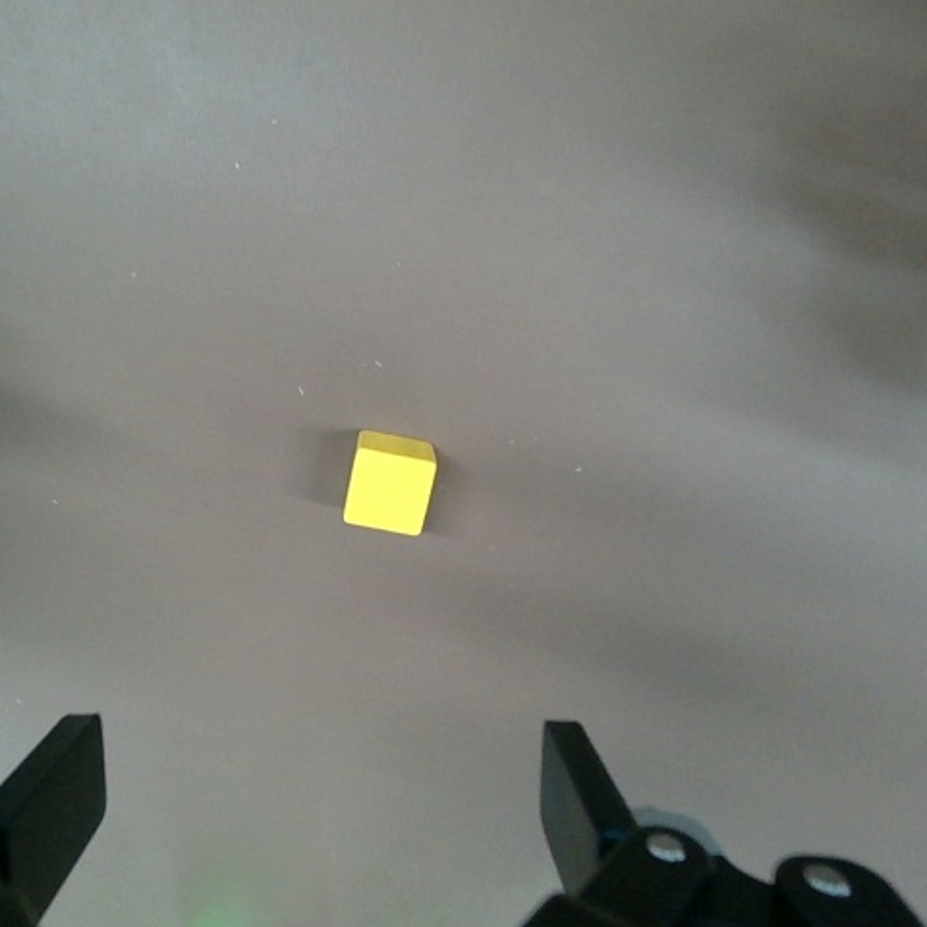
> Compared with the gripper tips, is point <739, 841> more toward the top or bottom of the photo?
bottom
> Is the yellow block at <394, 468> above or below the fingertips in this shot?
above
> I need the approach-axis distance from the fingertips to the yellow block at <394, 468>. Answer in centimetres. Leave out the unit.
30.0
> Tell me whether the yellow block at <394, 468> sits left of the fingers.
nope
